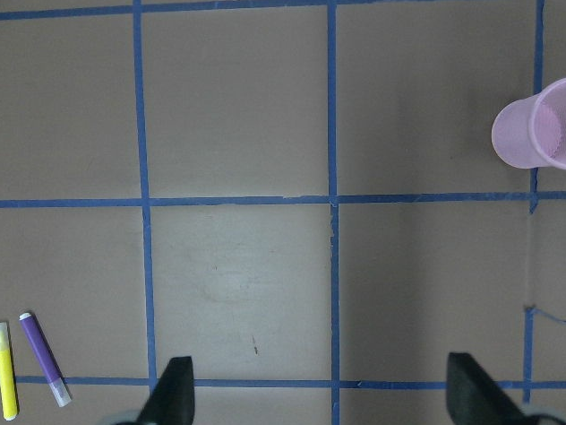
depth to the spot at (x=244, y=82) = 51.7 cm.
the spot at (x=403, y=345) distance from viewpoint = 52.7 cm.
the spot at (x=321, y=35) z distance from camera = 50.6 cm.
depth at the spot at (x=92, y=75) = 52.9 cm.
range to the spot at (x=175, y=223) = 53.6 cm.
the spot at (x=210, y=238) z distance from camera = 53.4 cm.
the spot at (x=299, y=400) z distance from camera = 54.2 cm.
